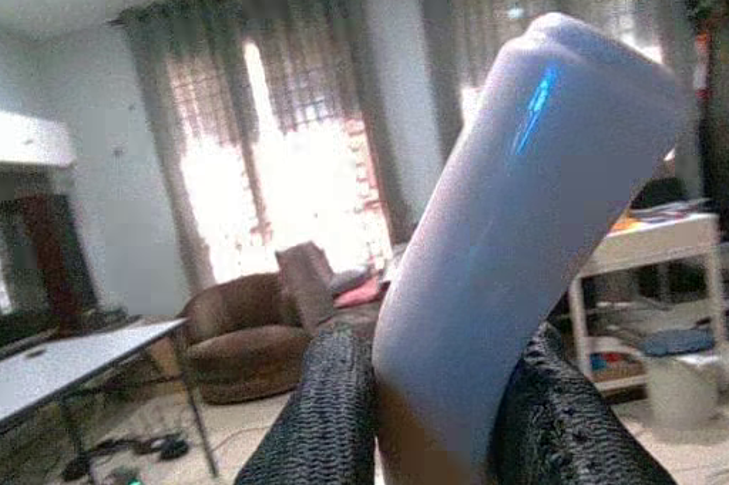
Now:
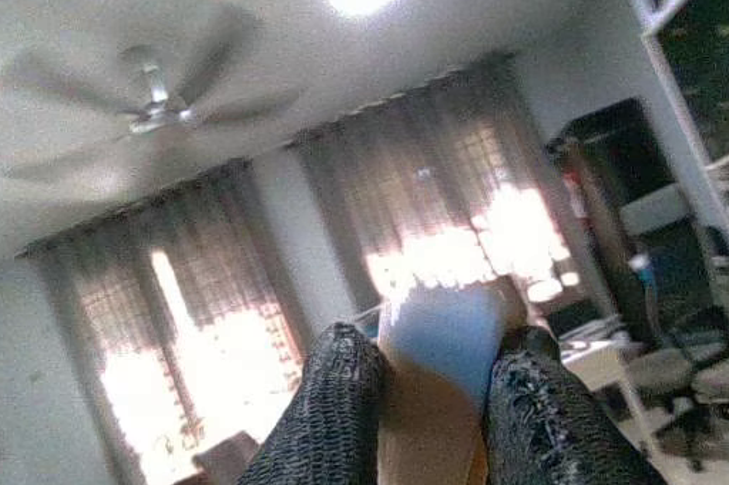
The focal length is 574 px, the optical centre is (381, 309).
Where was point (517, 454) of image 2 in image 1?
on the gripper
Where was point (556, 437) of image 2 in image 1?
on the gripper
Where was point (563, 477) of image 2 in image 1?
on the gripper
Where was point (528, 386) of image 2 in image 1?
on the gripper
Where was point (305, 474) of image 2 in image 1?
on the gripper
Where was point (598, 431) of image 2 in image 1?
on the gripper
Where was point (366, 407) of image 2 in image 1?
on the gripper
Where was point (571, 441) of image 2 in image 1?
on the gripper
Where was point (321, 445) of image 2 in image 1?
on the gripper
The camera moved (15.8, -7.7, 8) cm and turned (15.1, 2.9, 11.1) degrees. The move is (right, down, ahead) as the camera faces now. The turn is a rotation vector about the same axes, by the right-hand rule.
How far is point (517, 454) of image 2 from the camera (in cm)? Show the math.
Match in image 1: it moves with the camera, so can't triangulate
Depth ≈ 6.7 cm
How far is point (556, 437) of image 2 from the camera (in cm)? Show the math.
Match in image 1: it moves with the camera, so can't triangulate
Depth ≈ 6.4 cm
